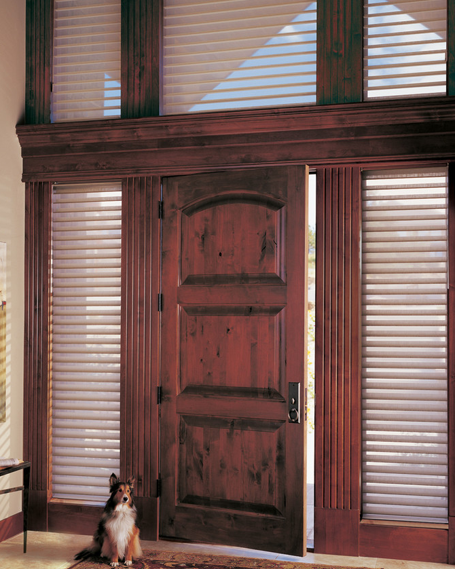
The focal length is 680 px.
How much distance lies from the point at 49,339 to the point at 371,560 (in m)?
2.49

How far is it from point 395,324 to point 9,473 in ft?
8.53

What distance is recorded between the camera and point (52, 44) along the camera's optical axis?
4.71 meters

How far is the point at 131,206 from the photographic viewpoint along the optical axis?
4.48 metres

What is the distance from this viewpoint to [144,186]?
14.6 ft

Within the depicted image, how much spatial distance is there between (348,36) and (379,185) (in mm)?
939

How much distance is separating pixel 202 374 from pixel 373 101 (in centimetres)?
197

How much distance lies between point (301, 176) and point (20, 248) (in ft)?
6.50

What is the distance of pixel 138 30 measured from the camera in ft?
14.8

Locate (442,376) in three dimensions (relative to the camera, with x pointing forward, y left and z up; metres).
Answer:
(4.03, -1.28, -0.55)

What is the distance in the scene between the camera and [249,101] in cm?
439

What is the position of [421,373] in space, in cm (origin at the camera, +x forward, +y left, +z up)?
(406, -116, -53)

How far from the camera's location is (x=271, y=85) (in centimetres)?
434

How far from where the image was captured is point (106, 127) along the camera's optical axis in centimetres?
449

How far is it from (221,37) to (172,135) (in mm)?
722

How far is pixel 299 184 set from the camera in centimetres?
413

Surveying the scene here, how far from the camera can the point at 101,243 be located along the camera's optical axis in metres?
4.56

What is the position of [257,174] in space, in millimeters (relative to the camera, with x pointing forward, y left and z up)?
(4209, -187, 680)
